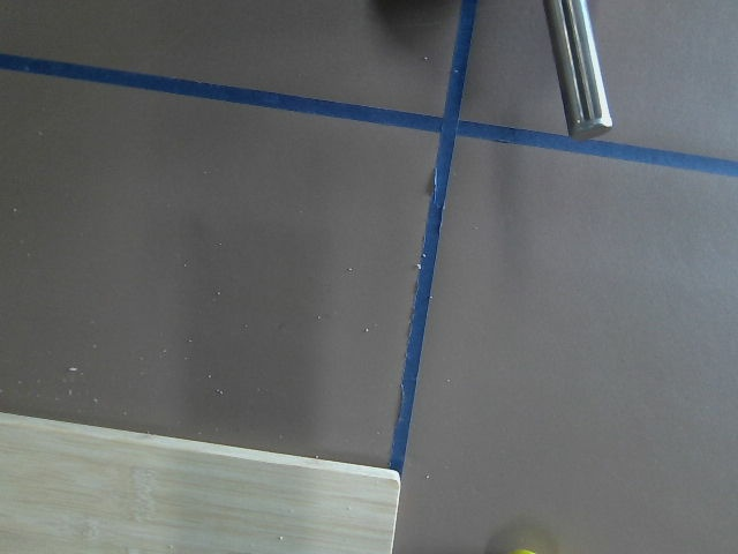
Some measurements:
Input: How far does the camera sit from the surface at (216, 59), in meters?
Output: It's 0.356 m away.
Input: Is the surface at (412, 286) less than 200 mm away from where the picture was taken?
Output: no
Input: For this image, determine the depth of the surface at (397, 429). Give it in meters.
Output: Maybe 0.365 m.
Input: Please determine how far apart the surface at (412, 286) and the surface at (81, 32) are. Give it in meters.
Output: It comes to 0.281 m.
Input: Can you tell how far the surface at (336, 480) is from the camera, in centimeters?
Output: The depth is 35.5 cm.
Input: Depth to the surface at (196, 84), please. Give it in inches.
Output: Roughly 14.1 in from the viewpoint.
